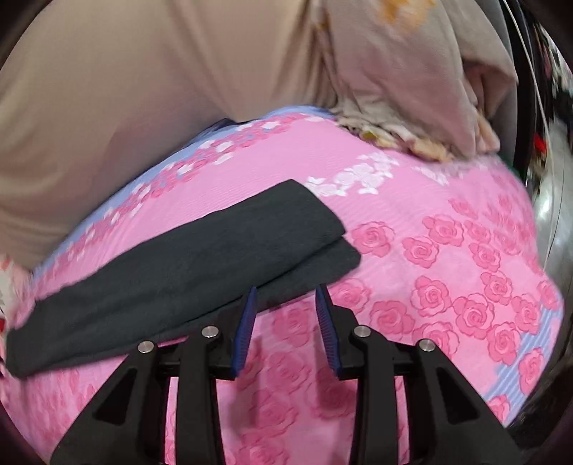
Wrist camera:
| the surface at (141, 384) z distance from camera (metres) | 0.046 |
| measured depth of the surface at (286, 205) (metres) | 0.208 |
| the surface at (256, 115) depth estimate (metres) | 0.432 |
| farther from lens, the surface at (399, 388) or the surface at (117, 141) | surface at (117, 141) |
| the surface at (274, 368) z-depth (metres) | 0.124 |
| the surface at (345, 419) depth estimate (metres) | 0.090 |
